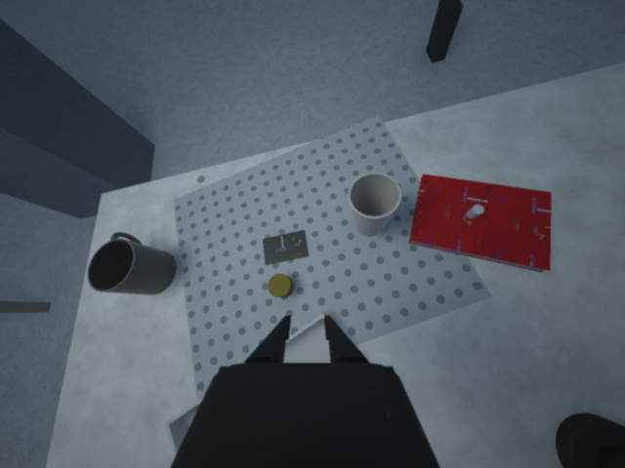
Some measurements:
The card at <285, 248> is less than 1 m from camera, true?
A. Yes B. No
A
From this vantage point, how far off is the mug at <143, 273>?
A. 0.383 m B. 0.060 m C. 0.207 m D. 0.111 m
A
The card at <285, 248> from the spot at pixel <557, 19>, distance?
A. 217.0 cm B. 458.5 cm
A
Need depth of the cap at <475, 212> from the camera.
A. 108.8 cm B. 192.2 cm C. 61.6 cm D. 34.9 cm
D
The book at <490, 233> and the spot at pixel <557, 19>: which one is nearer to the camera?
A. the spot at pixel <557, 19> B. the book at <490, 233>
B
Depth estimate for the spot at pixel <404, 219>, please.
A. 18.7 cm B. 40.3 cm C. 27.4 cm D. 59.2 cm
B
